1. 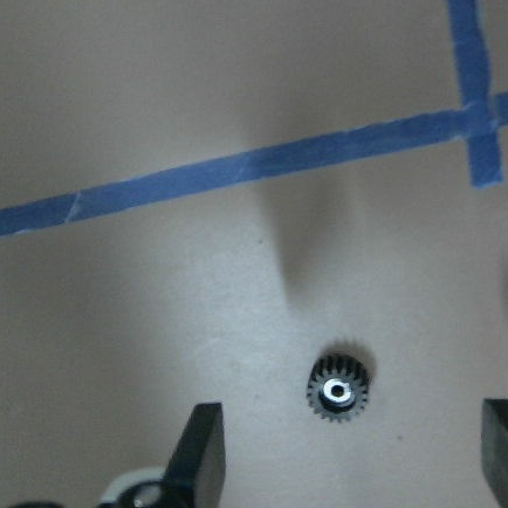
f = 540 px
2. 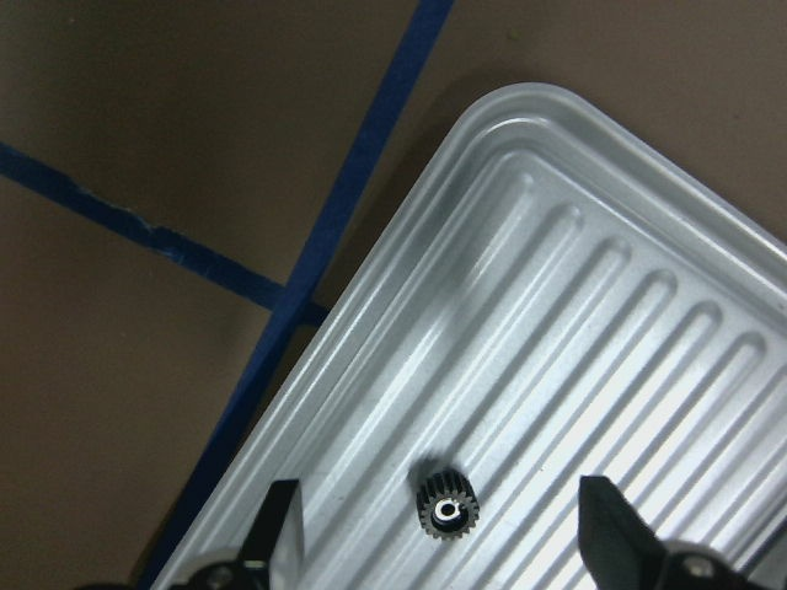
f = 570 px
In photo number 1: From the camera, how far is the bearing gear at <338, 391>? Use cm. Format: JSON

{"result_cm": 19.3}

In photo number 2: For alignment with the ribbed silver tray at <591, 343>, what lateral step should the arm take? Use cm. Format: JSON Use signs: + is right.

{"right_cm": 5.6}

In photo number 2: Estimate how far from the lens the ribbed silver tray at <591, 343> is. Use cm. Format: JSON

{"result_cm": 20.0}

